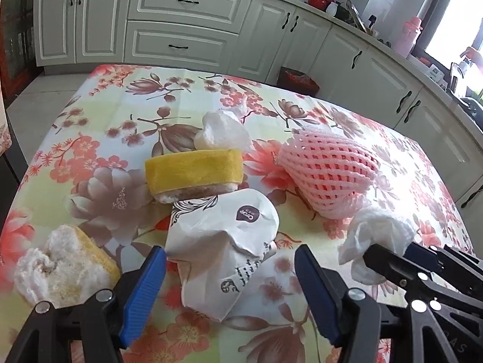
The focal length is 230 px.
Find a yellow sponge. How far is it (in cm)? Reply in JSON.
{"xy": [203, 172], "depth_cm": 14.4}
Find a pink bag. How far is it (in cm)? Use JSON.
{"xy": [332, 170], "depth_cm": 18.1}
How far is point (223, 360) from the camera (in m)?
0.12
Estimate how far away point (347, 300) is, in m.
0.07
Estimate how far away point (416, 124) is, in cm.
69.6
